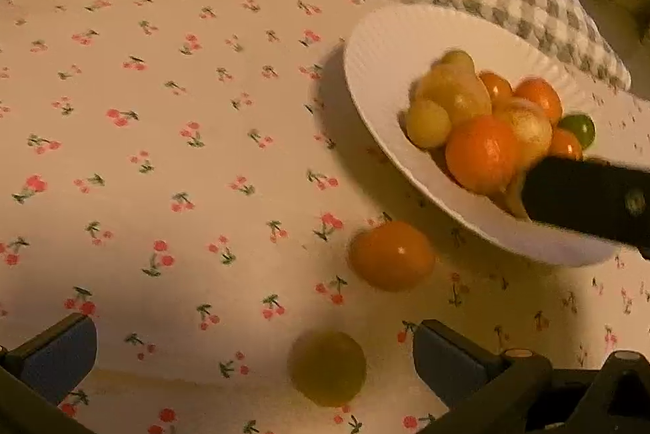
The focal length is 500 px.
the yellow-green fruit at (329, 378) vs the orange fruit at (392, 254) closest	the yellow-green fruit
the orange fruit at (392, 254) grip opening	4cm
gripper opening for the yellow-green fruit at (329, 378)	3cm
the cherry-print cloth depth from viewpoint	24cm
